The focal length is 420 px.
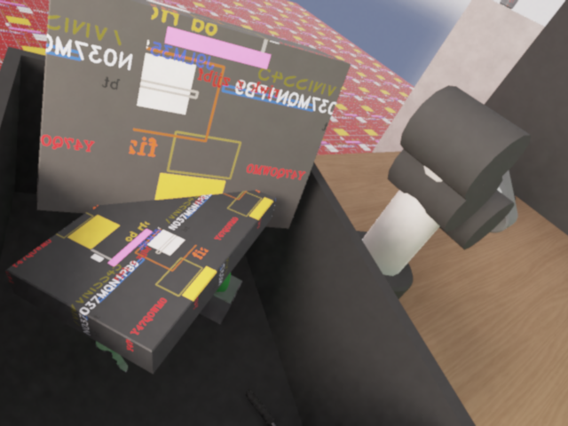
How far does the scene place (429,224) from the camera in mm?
539

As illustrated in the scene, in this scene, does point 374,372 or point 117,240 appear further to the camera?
point 374,372

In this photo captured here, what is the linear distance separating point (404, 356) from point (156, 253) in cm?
19.3

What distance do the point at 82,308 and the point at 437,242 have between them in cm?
69.2

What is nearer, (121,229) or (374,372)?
(121,229)

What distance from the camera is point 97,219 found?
0.31 metres

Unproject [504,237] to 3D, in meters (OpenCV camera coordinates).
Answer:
(0.484, 0.054, 0.957)

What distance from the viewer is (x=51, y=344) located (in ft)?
1.16

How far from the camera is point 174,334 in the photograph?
261 millimetres

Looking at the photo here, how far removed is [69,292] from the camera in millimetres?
257

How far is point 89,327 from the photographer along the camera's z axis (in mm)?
255

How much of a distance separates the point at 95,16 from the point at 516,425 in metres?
0.62

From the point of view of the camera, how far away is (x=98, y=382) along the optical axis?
0.35 m

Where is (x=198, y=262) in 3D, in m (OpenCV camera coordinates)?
(-0.062, 0.036, 0.297)

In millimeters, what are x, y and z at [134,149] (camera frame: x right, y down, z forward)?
(-115, -49, 313)

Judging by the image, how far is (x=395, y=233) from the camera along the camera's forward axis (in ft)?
1.83

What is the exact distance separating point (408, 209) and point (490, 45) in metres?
1.60

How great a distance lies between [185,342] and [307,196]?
193 millimetres

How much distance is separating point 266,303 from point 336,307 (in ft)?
0.43

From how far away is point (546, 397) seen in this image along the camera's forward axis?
0.60 metres
